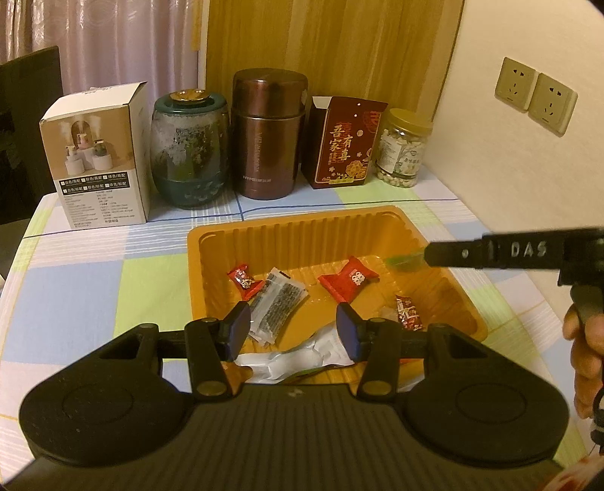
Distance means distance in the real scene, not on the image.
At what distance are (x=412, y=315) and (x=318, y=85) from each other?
0.399m

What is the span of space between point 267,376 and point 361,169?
1.264ft

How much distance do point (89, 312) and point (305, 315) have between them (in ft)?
0.828

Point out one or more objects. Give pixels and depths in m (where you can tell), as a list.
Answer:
- brown canister (268, 136): 0.381 m
- cashew jar (402, 149): 0.479 m
- red box (345, 145): 0.439 m
- red candy (348, 278): 0.319 m
- green candy (406, 260)
- clear dark packet (277, 304)

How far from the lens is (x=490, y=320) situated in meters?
0.314

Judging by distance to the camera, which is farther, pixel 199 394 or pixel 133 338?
pixel 133 338

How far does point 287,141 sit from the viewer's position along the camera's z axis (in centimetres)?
40.0

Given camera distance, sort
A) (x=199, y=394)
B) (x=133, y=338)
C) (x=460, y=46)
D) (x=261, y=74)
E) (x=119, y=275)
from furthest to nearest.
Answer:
(x=460, y=46)
(x=261, y=74)
(x=119, y=275)
(x=133, y=338)
(x=199, y=394)

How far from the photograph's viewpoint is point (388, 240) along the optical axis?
36.3cm

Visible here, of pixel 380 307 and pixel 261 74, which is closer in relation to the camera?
pixel 380 307

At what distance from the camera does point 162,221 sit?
0.381 meters

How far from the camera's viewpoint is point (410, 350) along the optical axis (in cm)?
8.8

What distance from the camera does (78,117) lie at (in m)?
0.235

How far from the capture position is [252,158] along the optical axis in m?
0.402

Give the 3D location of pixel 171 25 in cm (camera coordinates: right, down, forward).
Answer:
(-50.1, -87.0, 82.3)

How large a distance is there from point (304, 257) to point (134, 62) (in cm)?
117.7

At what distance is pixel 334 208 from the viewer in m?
0.454

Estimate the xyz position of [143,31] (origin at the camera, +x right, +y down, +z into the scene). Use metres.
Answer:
(-0.620, -0.854, 0.794)
